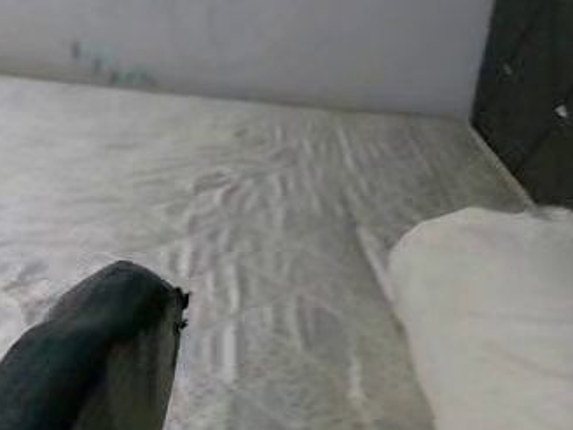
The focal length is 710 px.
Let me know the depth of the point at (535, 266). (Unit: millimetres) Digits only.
708
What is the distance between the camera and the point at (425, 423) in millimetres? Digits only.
695
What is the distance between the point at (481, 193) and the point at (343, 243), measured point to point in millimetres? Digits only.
341
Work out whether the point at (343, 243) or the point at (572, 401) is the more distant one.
point at (343, 243)
